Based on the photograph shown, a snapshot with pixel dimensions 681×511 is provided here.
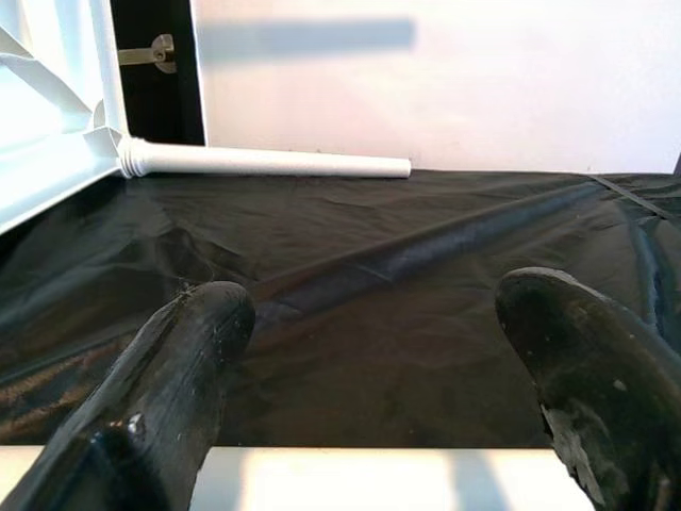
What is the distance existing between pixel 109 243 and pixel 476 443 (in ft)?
1.057

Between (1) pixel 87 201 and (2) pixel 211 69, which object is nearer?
(1) pixel 87 201

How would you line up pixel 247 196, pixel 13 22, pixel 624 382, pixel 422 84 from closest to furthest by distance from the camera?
pixel 624 382, pixel 13 22, pixel 247 196, pixel 422 84

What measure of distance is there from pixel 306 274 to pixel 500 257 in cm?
17.0

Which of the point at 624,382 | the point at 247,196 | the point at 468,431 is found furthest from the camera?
the point at 247,196

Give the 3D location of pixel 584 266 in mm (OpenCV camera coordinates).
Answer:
(201, 16, 356)

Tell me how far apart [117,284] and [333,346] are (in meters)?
0.168

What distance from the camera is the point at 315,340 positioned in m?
0.247

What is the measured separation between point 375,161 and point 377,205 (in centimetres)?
10.6

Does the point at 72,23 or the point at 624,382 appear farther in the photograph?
the point at 72,23

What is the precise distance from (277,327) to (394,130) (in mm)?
541

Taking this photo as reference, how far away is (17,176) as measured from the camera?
1.139 feet

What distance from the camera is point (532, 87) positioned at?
0.702 m

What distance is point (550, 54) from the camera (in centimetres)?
68.9

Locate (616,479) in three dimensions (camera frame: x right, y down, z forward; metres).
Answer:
(0.042, 0.035, 0.065)

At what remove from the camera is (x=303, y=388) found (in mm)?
206

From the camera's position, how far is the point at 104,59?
48.9 cm

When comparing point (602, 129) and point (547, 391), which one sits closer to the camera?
point (547, 391)

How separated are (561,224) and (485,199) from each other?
0.084 meters

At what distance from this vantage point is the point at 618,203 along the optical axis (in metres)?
0.491

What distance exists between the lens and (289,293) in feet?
0.983

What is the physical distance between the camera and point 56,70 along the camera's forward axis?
39.7 cm

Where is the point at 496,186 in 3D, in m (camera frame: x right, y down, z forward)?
(0.190, -0.076, 0.534)
